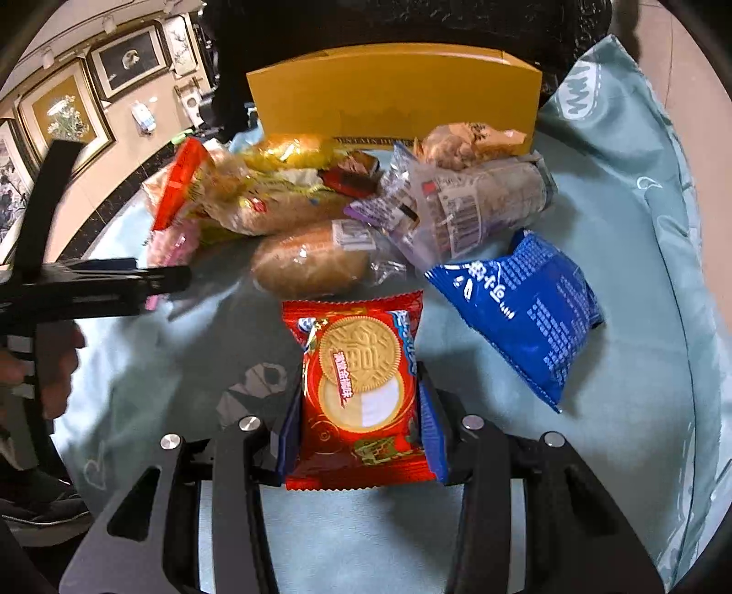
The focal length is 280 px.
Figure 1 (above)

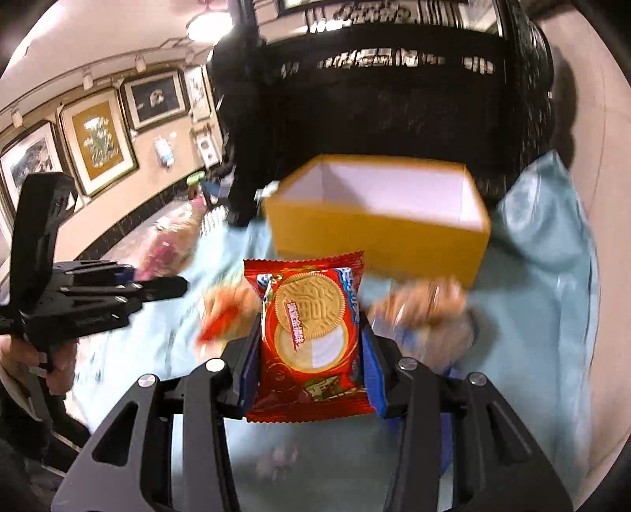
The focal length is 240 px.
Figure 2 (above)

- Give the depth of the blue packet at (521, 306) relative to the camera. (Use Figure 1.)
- 11.7 centimeters
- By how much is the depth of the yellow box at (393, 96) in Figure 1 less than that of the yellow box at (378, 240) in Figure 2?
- 8.5 centimeters
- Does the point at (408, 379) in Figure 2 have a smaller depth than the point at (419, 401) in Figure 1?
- yep
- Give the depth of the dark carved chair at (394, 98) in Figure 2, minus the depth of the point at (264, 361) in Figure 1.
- 26.2 centimeters
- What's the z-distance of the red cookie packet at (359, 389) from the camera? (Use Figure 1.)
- 9.7 centimeters
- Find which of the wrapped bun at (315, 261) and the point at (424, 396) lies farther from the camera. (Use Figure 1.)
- the wrapped bun at (315, 261)
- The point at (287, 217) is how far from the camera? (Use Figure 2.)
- 36.1 centimeters
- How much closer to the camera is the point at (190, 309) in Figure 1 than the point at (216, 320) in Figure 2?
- 4.6 centimeters
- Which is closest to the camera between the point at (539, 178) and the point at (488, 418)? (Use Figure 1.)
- the point at (488, 418)
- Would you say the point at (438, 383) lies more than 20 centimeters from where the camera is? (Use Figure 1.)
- nope
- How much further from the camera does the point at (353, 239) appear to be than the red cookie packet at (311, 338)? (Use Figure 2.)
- 23.9 centimeters
